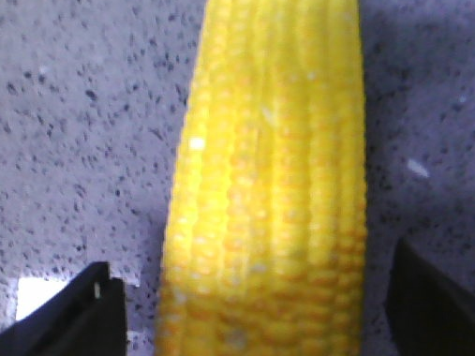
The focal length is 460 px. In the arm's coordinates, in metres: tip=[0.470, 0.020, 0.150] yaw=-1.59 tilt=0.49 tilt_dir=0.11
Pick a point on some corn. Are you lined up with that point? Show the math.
Corn: pixel (259, 326)
Where the gripper would land: (256, 292)
Offset right in the picture ~ 0.001 m
Offset up in the picture ~ -0.004 m
Picture right, in the arm's axes = (cos(yaw), sin(yaw)) = (cos(-1.59), sin(-1.59)) = (-0.019, -1.000)
Picture up, in the arm's axes = (-sin(yaw), cos(yaw)) = (1.000, -0.019)
Move = offset right * picture right + offset up * picture up = 0.001 * (-0.019, -1.000) + (-0.004) * (1.000, -0.019) = (-0.004, -0.001) m
Target = tip + move = (0.470, 0.020) + (-0.004, -0.001) = (0.466, 0.019) m
Distance to move = sqrt((-0.004)**2 + (-0.001)**2) = 0.004 m
Lined up (within 0.02 m)? 0.004 < 0.02, so yes
